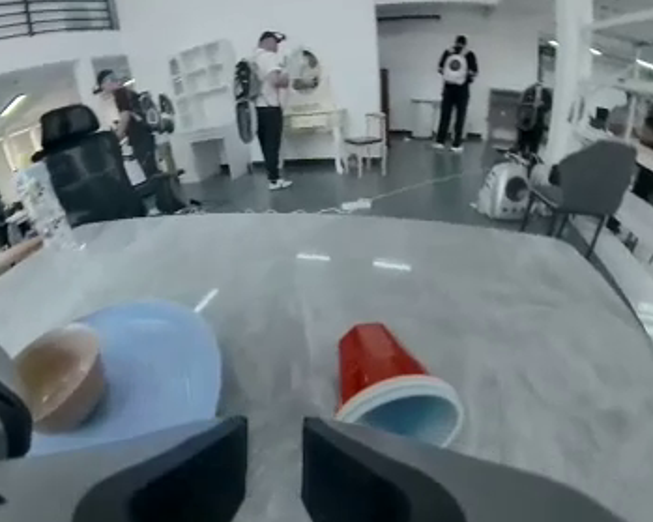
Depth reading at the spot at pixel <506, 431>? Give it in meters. about 0.17 m
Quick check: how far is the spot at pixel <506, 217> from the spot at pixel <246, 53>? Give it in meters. about 3.63 m
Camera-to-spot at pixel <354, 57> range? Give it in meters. about 3.12 m
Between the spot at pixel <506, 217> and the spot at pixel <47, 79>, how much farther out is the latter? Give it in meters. about 0.62 m
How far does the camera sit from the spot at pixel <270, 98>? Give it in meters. about 2.73 m
